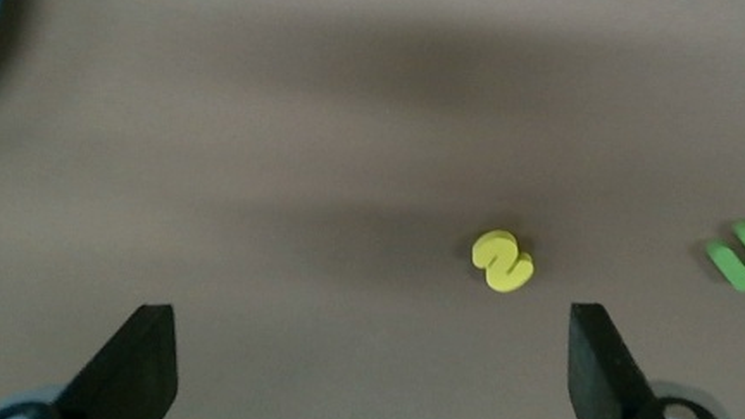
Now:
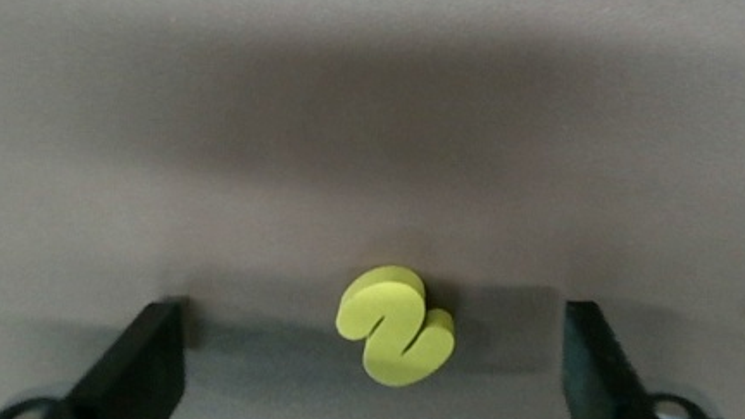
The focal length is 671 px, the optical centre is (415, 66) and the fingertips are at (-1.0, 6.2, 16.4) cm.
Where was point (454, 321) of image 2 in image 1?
[532, 258]
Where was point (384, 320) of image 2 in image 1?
[497, 258]
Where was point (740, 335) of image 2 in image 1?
[683, 261]
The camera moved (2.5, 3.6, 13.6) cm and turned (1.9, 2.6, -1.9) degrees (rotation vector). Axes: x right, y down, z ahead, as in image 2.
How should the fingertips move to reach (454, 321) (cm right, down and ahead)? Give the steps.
In image 1: (532, 258)
Lens distortion: small
With the camera's turn undone = (532, 258) rotated by (-1.9, -2.6, 1.9) degrees = (495, 284)
Disparity in x = 495 − 454 = 41 px
Pixels from centre = 495 − 415 = 80 px
Depth = (focal length × move right − pixels from centre × move ahead) ÷ disparity = (671 × 2.5 − 80 × 13.6) ÷ 41 = (1677.5 − 1088) ÷ 41 = 589.5 ÷ 41 = 14.4 cm
Right of the camera = (x − centre x) × depth ÷ focal length = (454 − 415) × 14.4 ÷ 671 = 0.8 cm
Down from the camera = (y − centre y) × depth ÷ focal length = (321 − 66) × 14.4 ÷ 671 = 5.5 cm
From the fingertips = (right, down, depth) − fingertips = (0.8, 5.5, 14.4) − (-1.0, 6.2, 16.4) = (1.8, -0.7, -2.0) cm
Between the fingers? yes
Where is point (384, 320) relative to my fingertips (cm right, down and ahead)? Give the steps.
In image 1: (497, 258)
Lens distortion: small
With the camera's turn undone = (497, 258) rotated by (-1.9, -2.6, 1.9) degrees = (460, 284)
Disparity in x = 460 − 384 = 76 px
Pixels from centre = 460 − 415 = 45 px
Depth = (focal length × move right − pixels from centre × move ahead) ÷ disparity = (671 × 2.5 − 45 × 13.6) ÷ 76 = (1677.5 − 612) ÷ 76 = 1065.5 ÷ 76 = 14.0 cm
Right of the camera = (x − centre x) × depth ÷ focal length = (384 − 415) × 14.0 ÷ 671 = -0.6 cm
Down from the camera = (y − centre y) × depth ÷ focal length = (320 − 66) × 14.0 ÷ 671 = 5.3 cm
From the fingertips = (right, down, depth) − fingertips = (-0.6, 5.3, 14.0) − (-1.0, 6.2, 16.4) = (0.4, -0.9, -2.4) cm
Between the fingers? maybe
